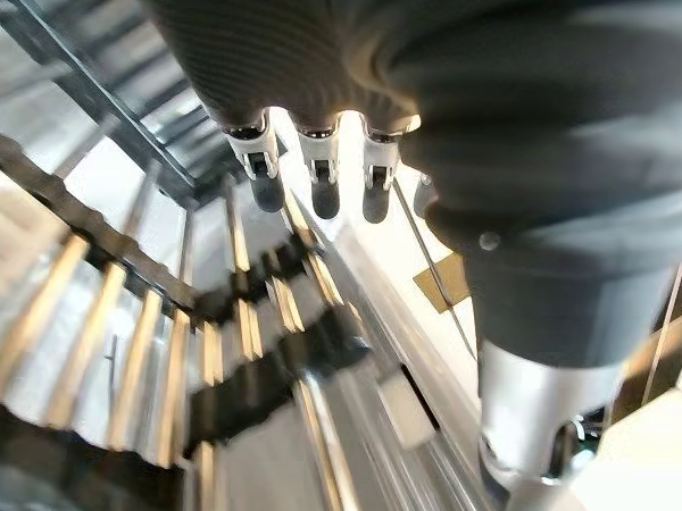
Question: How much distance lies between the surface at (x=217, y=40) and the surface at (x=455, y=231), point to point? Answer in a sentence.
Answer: The distance of the surface at (x=217, y=40) from the surface at (x=455, y=231) is about 0.06 metres.

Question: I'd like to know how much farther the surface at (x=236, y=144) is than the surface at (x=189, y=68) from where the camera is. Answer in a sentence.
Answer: The additional distance from the camera to the surface at (x=236, y=144), beyond the surface at (x=189, y=68), is 0.06 metres.

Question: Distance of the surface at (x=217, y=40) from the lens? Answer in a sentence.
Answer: In this image, the depth of the surface at (x=217, y=40) is roughly 0.07 metres.

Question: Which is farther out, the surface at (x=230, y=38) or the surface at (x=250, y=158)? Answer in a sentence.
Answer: For the surface at (x=230, y=38) versus the surface at (x=250, y=158), the deeper object is the surface at (x=250, y=158).

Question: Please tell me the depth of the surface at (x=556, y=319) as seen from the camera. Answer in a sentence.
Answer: The distance from the camera to the surface at (x=556, y=319) is 0.06 metres.

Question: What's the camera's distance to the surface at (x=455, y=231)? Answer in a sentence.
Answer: In camera coordinates, the surface at (x=455, y=231) has a depth of 0.06 metres.

